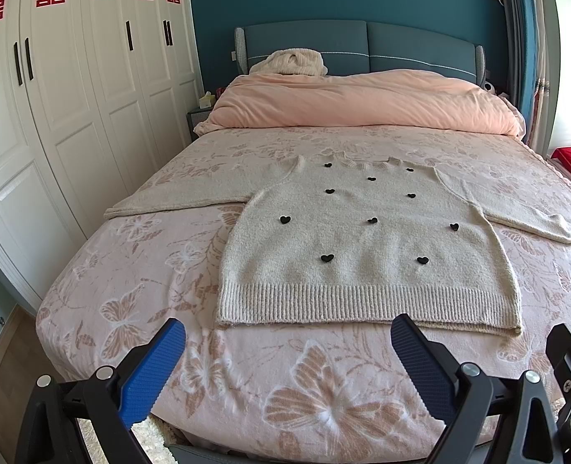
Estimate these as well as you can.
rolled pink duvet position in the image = column 370, row 98
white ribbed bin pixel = Not found
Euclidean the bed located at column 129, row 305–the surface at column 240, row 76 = 142.7 centimetres
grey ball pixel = Not found
